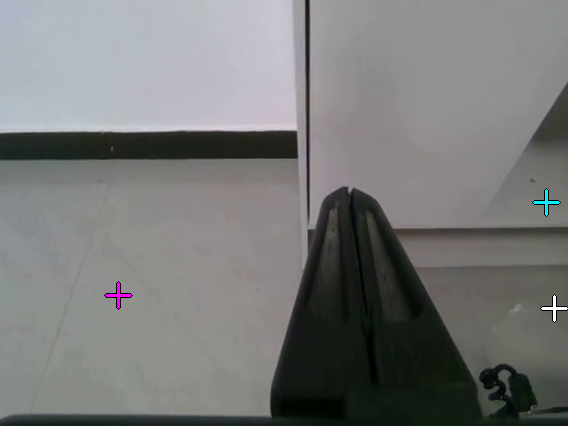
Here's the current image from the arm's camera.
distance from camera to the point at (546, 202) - 49 cm
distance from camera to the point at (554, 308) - 53 cm
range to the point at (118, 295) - 58 cm
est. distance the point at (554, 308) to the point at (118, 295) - 64 cm
